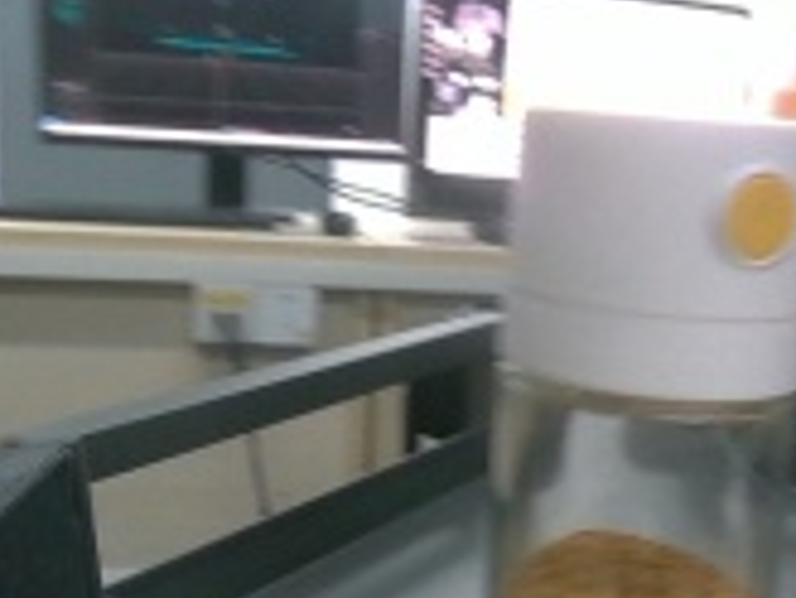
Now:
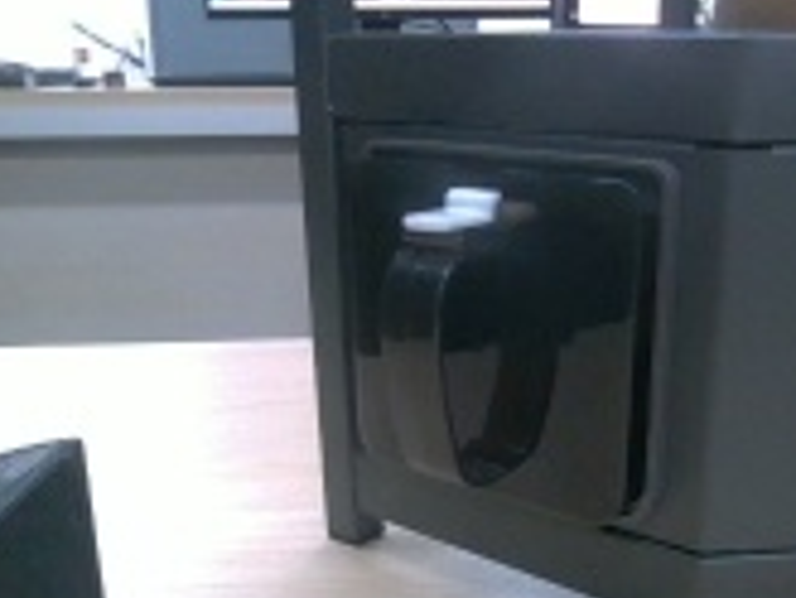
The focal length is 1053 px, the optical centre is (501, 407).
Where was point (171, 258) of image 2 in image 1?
out of view
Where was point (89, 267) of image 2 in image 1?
out of view
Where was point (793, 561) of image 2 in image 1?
out of view
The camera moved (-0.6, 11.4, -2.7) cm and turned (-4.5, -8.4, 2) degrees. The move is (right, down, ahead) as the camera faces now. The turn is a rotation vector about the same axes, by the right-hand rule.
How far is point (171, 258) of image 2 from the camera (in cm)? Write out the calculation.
In image 1: out of view, so can't triangulate
Depth by eye ≈ 153.1 cm
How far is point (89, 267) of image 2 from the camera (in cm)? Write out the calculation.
In image 1: out of view, so can't triangulate
Depth by eye ≈ 151.5 cm
